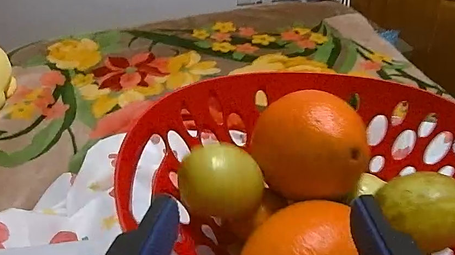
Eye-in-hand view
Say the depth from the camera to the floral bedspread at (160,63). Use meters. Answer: ~0.992 m
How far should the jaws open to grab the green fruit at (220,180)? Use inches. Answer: ~2.0 in
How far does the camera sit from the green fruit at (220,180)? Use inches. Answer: ~7.2 in
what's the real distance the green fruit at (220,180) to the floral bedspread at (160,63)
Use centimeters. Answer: ~88.3 cm
